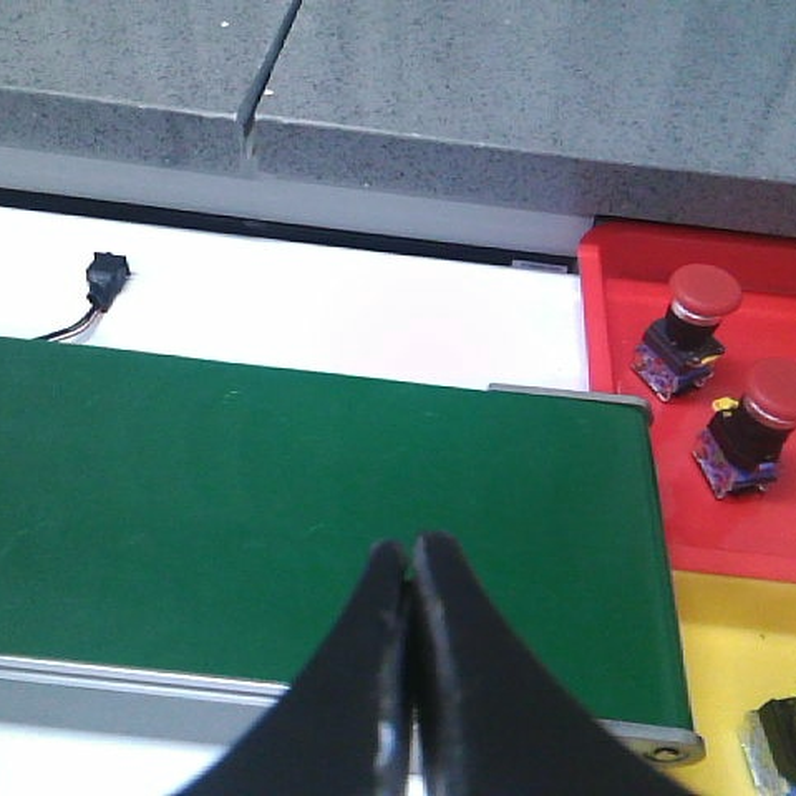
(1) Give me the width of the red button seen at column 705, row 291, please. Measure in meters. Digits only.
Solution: 0.04
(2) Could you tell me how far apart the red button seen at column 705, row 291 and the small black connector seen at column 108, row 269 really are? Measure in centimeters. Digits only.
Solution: 35
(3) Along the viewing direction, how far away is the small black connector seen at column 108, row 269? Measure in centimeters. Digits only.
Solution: 51
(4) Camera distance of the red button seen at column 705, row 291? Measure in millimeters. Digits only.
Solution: 434
